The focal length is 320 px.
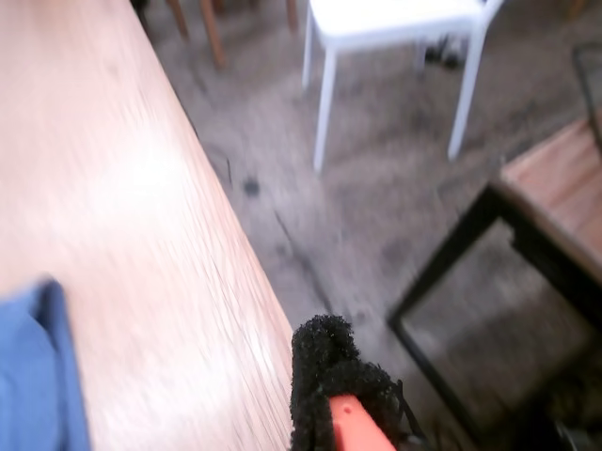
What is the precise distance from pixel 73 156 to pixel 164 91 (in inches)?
3.18

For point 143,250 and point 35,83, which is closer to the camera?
point 143,250

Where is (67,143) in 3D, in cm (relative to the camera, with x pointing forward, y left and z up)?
(23.1, 15.0, 5.9)

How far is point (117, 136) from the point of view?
0.753 feet

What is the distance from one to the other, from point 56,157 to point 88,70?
8.8 centimetres

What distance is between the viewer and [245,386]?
153 mm

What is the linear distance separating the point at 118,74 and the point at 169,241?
0.16m

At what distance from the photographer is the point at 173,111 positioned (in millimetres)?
235

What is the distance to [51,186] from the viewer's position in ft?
0.71

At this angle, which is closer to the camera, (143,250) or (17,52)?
(143,250)

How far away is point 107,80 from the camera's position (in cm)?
25.6

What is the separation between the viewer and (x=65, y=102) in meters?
0.25

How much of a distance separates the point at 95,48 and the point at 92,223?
0.17 metres

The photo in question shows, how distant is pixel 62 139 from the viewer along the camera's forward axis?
0.23m

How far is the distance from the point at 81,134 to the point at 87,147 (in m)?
0.01

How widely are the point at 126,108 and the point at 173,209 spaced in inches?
4.03

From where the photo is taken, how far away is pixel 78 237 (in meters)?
0.20

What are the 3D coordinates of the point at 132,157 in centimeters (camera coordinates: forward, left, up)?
(22.0, 9.8, 4.6)

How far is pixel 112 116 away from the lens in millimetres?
239

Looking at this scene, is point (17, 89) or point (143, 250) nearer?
point (143, 250)

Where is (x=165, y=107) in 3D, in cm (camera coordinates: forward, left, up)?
(23.7, 8.1, 8.7)
